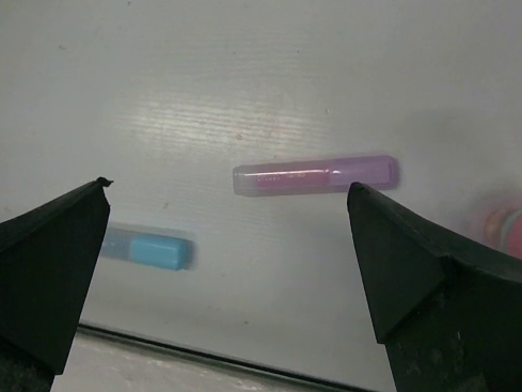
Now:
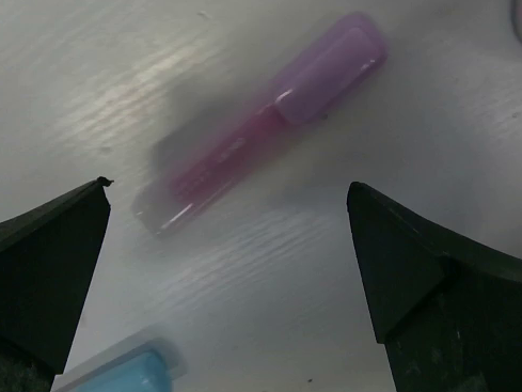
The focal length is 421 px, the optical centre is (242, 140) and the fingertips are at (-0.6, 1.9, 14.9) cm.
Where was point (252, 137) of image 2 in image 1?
[308, 177]
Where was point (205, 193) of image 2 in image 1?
[271, 187]
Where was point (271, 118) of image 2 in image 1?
[323, 176]
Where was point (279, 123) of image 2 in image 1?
[325, 181]
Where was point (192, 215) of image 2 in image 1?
[258, 194]
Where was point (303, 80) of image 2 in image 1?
[347, 171]
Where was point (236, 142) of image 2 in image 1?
[300, 174]
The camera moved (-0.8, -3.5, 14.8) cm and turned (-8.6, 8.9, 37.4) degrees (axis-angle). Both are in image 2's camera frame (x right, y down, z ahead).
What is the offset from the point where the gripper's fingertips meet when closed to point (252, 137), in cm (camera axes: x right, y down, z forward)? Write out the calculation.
Same point in image 1: (308, 177)
Lens distortion: small
Corrected for the turn = (308, 177) rotated by (8.6, -8.9, -37.4) degrees = (235, 91)
Disparity in y = 91 - 137 = -46 px
Pixels from centre = 91 - 140 = -49 px
Depth = (focal length * move down - pixels from centre * move ahead) / disparity = (421 * (-3.5) - (-49) * 14.8) / (-46) = (-1473.5 - (-725.2)) / (-46) = -748.3 / (-46) = 16.3 cm
Right of the camera = (x - centre x) * depth / focal length = (252 - 242) * 16.3 / 421 = 0.4 cm
Down from the camera = (y - centre y) * depth / focal length = (137 - 140) * 16.3 / 421 = -0.1 cm
From the fingertips = (right, down, depth) - fingertips = (0.4, -0.1, 16.3) - (-0.6, 1.9, 14.9) = (1.0, -2.0, 1.4) cm
Would the fingertips close on that exact spot? no
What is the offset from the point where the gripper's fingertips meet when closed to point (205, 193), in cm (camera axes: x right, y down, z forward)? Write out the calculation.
Same point in image 1: (271, 187)
Lens distortion: small
Corrected for the turn = (271, 187) rotated by (8.6, -8.9, -37.4) degrees = (212, 121)
Disparity in y = 121 - 193 = -72 px
Pixels from centre = 121 - 140 = -19 px
Depth = (focal length * move down - pixels from centre * move ahead) / disparity = (421 * (-3.5) - (-19) * 14.8) / (-72) = (-1473.5 - (-281.2)) / (-72) = -1192.3 / (-72) = 16.6 cm
Right of the camera = (x - centre x) * depth / focal length = (205 - 242) * 16.6 / 421 = -1.5 cm
Down from the camera = (y - centre y) * depth / focal length = (193 - 140) * 16.6 / 421 = 2.1 cm
From the fingertips = (right, down, depth) - fingertips = (-1.5, 2.1, 16.6) - (-0.6, 1.9, 14.9) = (-0.9, 0.2, 1.7) cm
Would the fingertips close on that exact spot? maybe
